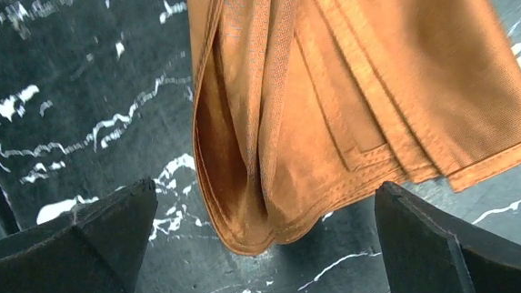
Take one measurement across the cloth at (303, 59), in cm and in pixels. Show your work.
True size: about 13.9 cm
Endpoints: (195, 94), (487, 2)
Apparent size = sqrt((487 - 195)^2 + (94 - 2)^2) = 306 px
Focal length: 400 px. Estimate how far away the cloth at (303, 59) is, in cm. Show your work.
Depth = focal length * true size / apparent size = 400 * 13.9 / 306 = 18.2 cm
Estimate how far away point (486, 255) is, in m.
0.074
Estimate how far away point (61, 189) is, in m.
0.216
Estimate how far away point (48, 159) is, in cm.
21.7
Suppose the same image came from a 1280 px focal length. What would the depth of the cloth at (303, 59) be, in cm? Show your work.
Depth = focal length * true size / apparent size = 1280 * 13.9 / 306 = 58.1 cm
